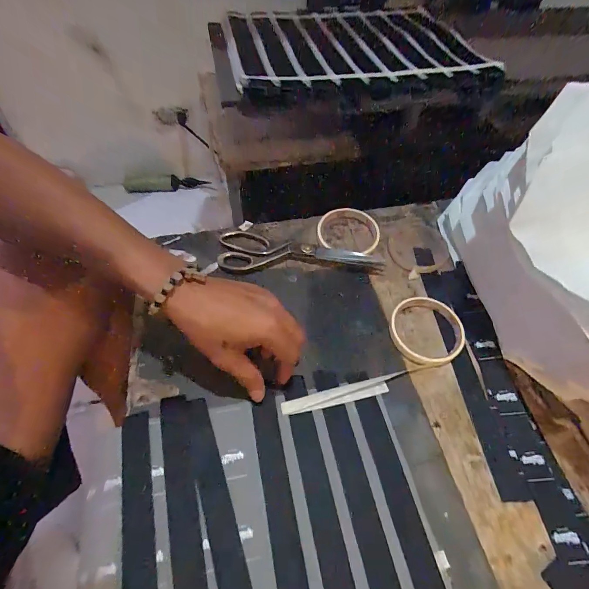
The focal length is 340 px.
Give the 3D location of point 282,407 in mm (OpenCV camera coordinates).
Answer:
(-12, 117, 350)

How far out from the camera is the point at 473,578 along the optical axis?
0.930ft

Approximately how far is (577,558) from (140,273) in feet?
1.466

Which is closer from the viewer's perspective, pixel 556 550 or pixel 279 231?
pixel 556 550

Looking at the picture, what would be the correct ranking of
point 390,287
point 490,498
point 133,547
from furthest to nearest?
point 390,287 > point 490,498 > point 133,547

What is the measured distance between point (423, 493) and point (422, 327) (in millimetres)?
180

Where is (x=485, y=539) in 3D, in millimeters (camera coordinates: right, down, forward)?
(169, 217, 298)

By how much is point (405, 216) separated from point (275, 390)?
1.153 feet

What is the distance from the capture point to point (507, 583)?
28.3 centimetres

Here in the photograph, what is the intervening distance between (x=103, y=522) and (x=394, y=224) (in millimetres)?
498

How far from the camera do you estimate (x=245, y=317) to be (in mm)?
304

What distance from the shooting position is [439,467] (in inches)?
13.07

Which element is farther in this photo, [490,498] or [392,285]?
[392,285]

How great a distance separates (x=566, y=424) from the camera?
354 mm

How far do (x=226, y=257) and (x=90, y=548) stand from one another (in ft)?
1.074

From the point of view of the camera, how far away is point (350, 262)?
46.4cm

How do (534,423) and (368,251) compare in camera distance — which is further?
(368,251)

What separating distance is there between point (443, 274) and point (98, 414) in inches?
29.30

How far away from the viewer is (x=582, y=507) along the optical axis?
0.311 metres

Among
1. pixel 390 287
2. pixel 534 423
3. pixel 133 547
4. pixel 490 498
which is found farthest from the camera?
pixel 390 287

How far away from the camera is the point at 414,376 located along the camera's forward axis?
1.255 feet

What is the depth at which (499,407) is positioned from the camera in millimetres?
368

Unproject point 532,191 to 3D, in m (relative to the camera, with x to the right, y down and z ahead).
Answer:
(0.231, -0.100, 0.327)
